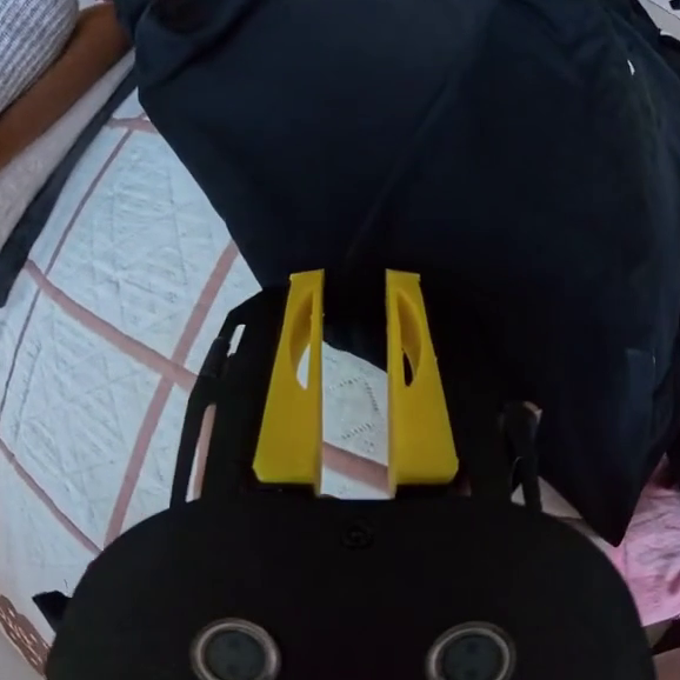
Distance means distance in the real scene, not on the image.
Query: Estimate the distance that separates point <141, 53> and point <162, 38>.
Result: about 0.038 m
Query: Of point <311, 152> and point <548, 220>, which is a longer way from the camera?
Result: point <311, 152>
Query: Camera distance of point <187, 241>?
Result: about 0.281 m
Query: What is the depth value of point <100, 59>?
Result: about 0.263 m
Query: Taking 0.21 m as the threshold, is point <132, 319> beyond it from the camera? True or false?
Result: true
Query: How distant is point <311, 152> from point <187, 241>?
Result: about 0.142 m
